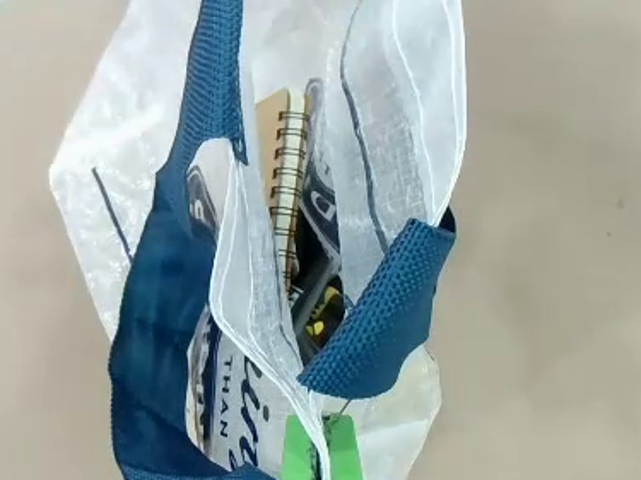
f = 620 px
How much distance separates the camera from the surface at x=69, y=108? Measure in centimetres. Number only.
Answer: 36.7
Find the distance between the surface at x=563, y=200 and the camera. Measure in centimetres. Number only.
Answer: 42.8
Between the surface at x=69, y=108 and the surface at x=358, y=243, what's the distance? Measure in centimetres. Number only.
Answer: 29.8
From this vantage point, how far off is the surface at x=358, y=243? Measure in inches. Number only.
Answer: 5.3
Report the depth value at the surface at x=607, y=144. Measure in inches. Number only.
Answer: 17.2
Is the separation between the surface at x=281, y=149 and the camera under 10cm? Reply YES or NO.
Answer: NO
